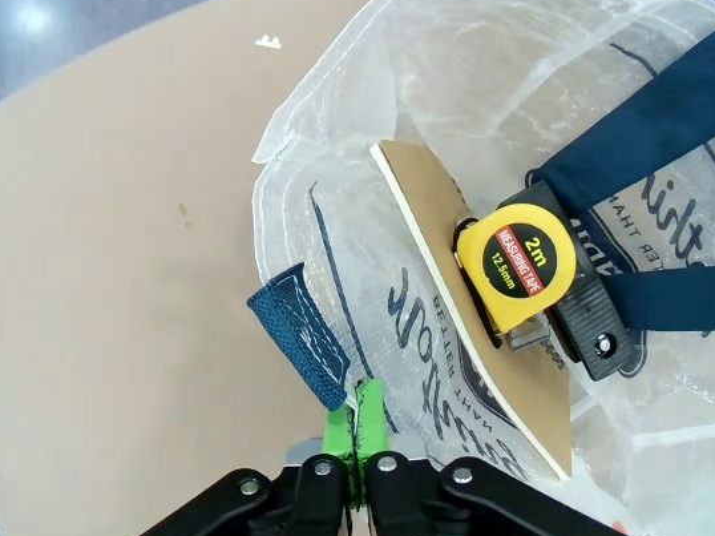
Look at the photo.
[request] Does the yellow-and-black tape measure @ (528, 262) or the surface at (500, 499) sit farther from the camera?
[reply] yellow-and-black tape measure @ (528, 262)
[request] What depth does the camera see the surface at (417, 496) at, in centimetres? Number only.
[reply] 9.2
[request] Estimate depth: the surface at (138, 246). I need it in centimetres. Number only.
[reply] 34.8
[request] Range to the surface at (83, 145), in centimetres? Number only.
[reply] 34.7
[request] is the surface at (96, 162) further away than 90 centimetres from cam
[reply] No.
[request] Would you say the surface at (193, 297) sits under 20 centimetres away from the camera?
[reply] No.
